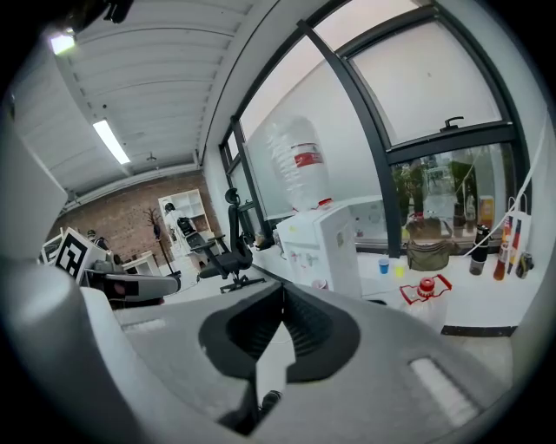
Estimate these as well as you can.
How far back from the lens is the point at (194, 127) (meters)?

2.035 m

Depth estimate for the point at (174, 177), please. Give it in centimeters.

281.1 cm

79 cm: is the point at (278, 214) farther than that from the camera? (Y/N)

Y

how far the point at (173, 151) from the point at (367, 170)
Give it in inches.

148.8 in

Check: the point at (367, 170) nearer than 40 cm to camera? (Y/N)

N

